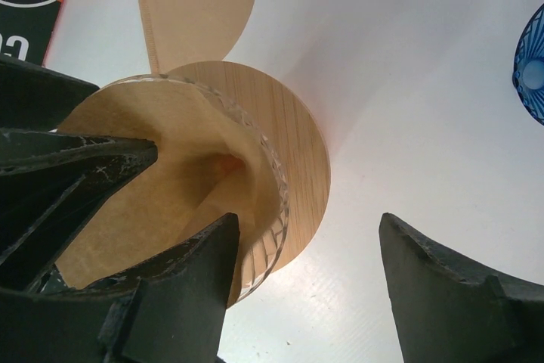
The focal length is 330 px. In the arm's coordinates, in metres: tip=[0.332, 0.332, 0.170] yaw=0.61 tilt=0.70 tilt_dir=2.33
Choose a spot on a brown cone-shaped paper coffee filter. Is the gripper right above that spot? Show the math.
Brown cone-shaped paper coffee filter: at (213, 177)
Going straight down, the gripper lands at: (315, 205)
Offset right in the image ~ -0.055 m
Offset up in the image ~ 0.013 m
Image right, in the arm's axes = (cos(yaw), sin(yaw)) = (cos(0.61), sin(0.61)) = (0.820, 0.573)
Image up, in the arm's axes = (-sin(yaw), cos(yaw)) = (-0.573, 0.820)
Move = offset right * image right + offset up * image up = -0.055 * (0.820, 0.573) + 0.013 * (-0.573, 0.820) = (-0.053, -0.021) m
New position = tip + move = (0.332, 0.332) + (-0.053, -0.021) = (0.279, 0.311) m
Distance to move = sqrt((-0.053)**2 + (-0.021)**2) = 0.057 m
Lined up (within 0.02 m)? 0.057 >= 0.02, so no
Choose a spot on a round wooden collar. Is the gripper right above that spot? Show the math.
Round wooden collar: at (267, 100)
Going straight down, the gripper lands at: (315, 205)
Offset right in the image ~ -0.023 m
Offset up in the image ~ 0.054 m
Image right, in the arm's axes = (cos(yaw), sin(yaw)) = (cos(0.61), sin(0.61)) = (0.820, 0.573)
Image up, in the arm's axes = (-sin(yaw), cos(yaw)) = (-0.573, 0.820)
Move = offset right * image right + offset up * image up = -0.023 * (0.820, 0.573) + 0.054 * (-0.573, 0.820) = (-0.050, 0.031) m
New position = tip + move = (0.332, 0.332) + (-0.050, 0.031) = (0.282, 0.363) m
Distance to move = sqrt((-0.050)**2 + 0.031**2) = 0.059 m
Lined up (within 0.02 m)? 0.059 >= 0.02, so no
